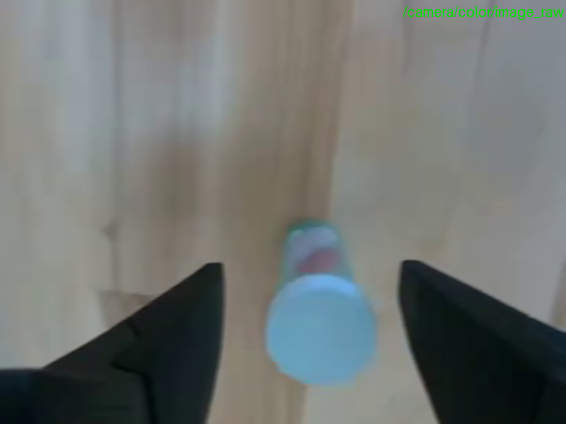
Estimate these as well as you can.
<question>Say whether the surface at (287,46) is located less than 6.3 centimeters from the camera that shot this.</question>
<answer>No</answer>
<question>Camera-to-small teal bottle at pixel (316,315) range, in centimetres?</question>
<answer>Around 10.4 centimeters</answer>
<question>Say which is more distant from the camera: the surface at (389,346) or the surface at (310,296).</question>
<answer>The surface at (389,346)</answer>
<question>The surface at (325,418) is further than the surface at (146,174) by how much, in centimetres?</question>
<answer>Around 2.5 centimeters</answer>
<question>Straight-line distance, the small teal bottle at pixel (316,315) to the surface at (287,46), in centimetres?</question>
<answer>Around 8.9 centimeters</answer>
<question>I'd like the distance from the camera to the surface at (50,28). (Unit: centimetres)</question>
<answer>Around 14.6 centimeters</answer>
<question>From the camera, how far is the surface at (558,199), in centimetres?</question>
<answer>Around 15.8 centimeters</answer>
